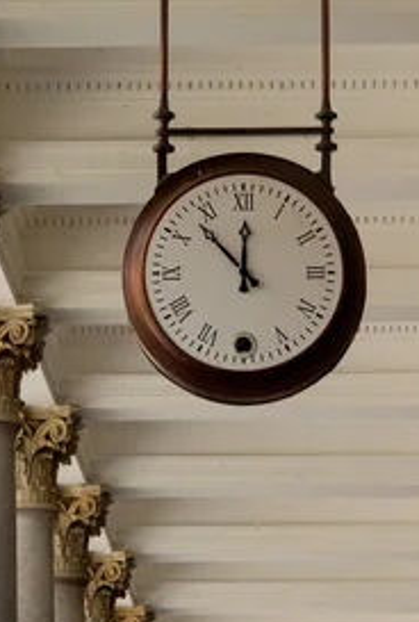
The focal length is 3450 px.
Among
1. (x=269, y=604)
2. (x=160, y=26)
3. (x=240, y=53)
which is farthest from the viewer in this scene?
(x=269, y=604)

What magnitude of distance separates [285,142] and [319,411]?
21.1 feet

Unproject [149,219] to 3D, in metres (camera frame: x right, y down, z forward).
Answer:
(-0.27, -0.41, 15.68)

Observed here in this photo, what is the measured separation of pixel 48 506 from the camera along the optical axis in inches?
1249

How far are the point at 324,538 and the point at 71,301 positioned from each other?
13867 mm

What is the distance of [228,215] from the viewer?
15.7m

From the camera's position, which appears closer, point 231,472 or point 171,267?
point 171,267

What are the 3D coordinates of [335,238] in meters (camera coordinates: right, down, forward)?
(0.57, -0.33, 15.57)

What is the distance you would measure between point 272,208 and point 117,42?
223 inches

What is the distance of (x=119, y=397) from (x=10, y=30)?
11.3m

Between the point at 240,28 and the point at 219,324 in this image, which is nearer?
the point at 219,324

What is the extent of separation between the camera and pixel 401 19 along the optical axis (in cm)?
2080

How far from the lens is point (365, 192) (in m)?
25.0

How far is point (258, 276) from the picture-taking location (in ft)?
50.8

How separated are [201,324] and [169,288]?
10.4 inches

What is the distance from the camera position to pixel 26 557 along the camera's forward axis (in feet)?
104

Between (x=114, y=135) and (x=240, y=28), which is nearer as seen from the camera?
(x=240, y=28)

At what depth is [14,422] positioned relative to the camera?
27115 millimetres

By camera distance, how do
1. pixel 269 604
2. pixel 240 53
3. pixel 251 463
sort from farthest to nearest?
1. pixel 269 604
2. pixel 251 463
3. pixel 240 53

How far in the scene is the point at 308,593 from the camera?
45.6 m

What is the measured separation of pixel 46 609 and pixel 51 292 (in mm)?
4577

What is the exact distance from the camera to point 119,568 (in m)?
40.0

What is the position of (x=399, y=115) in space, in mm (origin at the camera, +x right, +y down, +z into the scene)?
(1367, -1407, 24783)
